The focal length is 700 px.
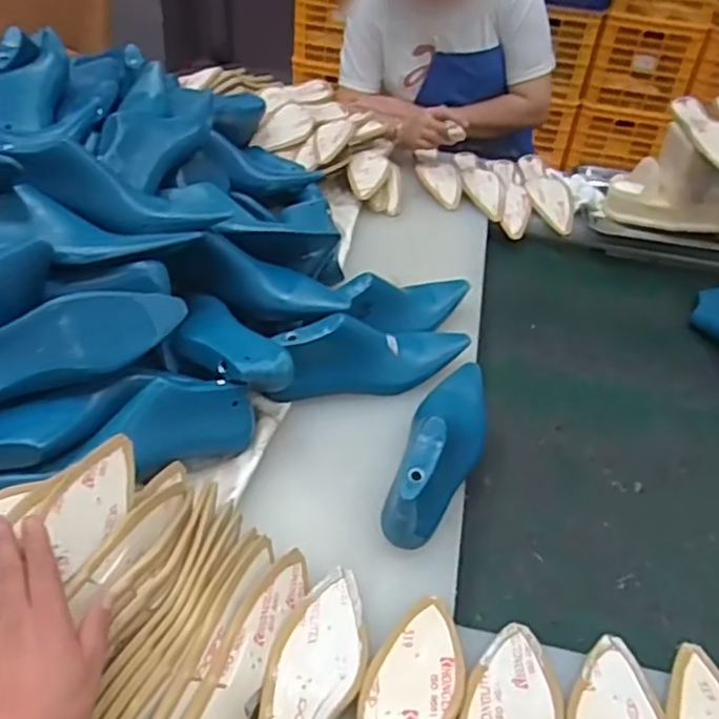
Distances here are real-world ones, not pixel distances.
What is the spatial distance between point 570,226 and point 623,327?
0.253 m

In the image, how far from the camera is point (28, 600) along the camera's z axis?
0.489 m

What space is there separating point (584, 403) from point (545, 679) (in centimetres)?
47.5

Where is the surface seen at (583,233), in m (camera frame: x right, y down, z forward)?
(0.432, -0.242, 1.355)

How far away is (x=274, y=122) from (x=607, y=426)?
0.803 m

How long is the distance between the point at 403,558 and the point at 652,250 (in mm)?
967

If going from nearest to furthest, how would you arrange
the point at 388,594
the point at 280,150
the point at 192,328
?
the point at 388,594
the point at 192,328
the point at 280,150

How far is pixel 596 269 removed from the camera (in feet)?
4.444

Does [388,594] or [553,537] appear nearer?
[388,594]

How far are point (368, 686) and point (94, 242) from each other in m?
0.540

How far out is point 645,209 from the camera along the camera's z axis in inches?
54.18

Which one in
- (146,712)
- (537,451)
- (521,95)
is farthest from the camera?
(521,95)

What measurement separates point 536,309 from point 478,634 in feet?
2.191

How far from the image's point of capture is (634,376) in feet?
3.467

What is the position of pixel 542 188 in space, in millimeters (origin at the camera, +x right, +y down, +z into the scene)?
(367, -342, 1410)

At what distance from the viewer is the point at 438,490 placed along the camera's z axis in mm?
725

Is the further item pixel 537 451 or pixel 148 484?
pixel 537 451

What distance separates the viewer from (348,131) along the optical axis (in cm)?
134.2

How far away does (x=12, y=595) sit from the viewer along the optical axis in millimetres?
491

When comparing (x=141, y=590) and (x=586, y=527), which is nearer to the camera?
(x=141, y=590)

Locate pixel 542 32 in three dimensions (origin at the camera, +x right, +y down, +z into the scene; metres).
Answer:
(0.401, -0.715, 1.539)

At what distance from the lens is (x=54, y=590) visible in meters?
0.497

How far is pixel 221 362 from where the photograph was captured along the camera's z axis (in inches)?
30.11
